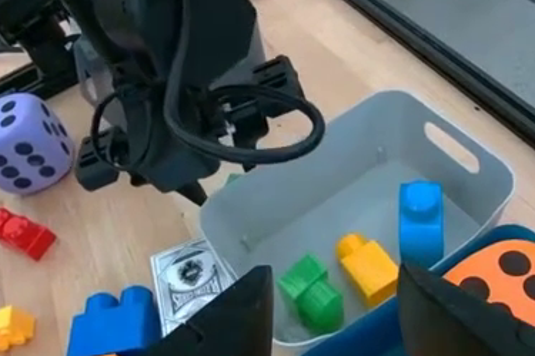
**Question:** Suppose the orange black-dotted die located at (517, 274) is centered in the frame; which way should the camera turn to center the blue brick located at (117, 326) instead, left or right?
A) right B) left
**Answer:** B

**Question:** In the image, which direction should the blue brick located at (117, 326) be nudged to increase its distance from the orange black-dotted die located at (517, 274), right or left?
A) left B) right
**Answer:** A

